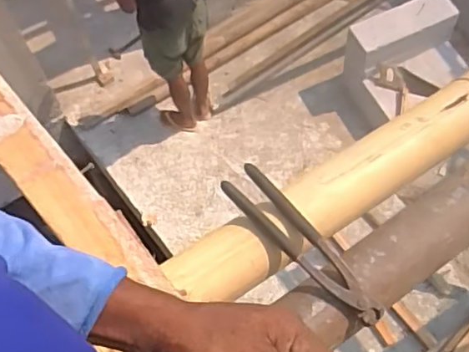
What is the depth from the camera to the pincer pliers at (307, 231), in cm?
62.3
